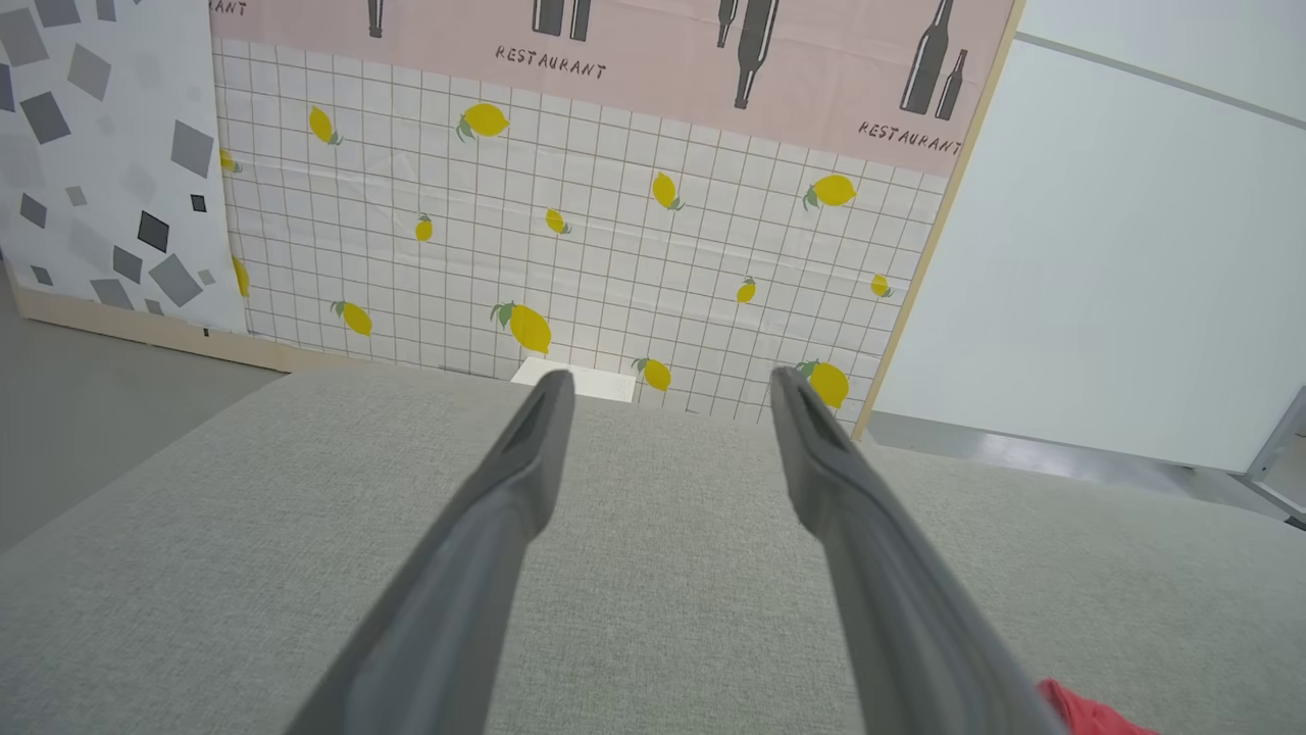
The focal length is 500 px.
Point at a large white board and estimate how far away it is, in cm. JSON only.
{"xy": [1104, 335], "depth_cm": 110.3}
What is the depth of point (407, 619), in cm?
5.6
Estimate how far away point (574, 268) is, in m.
0.917
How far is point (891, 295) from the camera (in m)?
0.904
